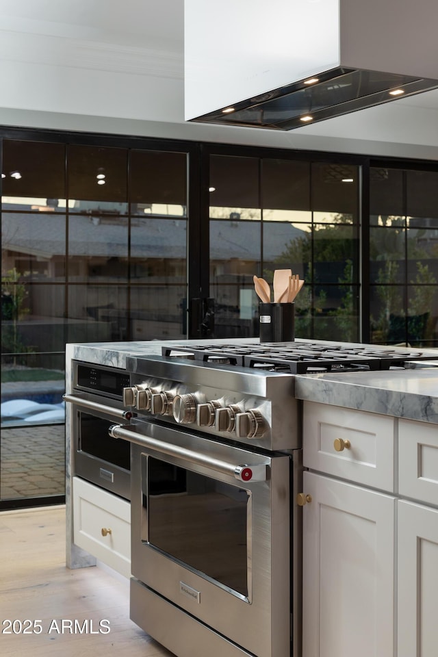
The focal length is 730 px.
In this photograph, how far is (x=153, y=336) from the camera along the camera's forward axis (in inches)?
169

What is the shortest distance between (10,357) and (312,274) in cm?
193

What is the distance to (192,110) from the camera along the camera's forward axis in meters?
2.49

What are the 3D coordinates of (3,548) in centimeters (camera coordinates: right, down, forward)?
(-97, 99, 332)

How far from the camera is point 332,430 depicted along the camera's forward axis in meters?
1.65

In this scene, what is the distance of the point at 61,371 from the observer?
411 centimetres

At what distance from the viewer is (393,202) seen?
5.00 m

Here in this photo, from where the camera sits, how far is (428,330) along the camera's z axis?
508 centimetres

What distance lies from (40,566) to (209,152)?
2518 mm

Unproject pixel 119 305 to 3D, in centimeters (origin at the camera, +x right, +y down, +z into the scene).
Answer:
(-57, -13, 421)

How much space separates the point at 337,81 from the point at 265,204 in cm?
243

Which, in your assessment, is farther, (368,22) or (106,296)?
(106,296)

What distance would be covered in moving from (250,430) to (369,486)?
12.7 inches

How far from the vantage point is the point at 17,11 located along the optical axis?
3625 millimetres

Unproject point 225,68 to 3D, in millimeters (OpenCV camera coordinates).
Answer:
(20, -820, 2314)

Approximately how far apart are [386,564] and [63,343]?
115 inches

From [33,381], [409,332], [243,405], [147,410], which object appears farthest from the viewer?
[409,332]

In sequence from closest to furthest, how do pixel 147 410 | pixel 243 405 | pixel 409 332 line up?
1. pixel 243 405
2. pixel 147 410
3. pixel 409 332

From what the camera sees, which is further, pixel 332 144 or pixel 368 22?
pixel 332 144

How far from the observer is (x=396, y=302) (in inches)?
196

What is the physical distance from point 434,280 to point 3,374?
295 cm

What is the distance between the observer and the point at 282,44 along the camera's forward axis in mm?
2064

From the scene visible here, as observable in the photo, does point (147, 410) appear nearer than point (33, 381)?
Yes
